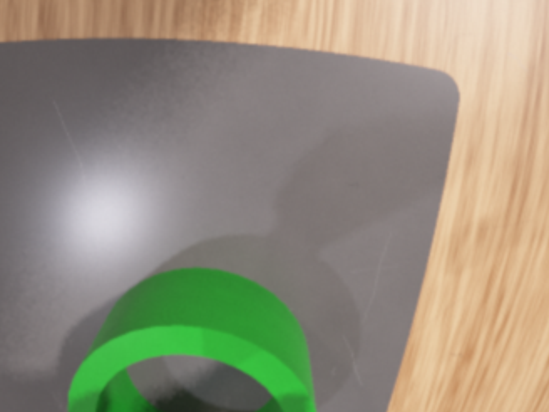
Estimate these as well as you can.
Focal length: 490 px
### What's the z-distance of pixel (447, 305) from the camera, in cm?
Approximately 21.0 cm.

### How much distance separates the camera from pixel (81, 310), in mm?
Maybe 207 mm.

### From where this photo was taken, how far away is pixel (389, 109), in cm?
The camera is 18.4 cm from pixel (389, 109).

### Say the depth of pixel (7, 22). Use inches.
About 6.7 in.

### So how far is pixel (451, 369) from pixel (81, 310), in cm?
18.0 cm or so.

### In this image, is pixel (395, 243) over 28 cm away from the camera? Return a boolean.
false

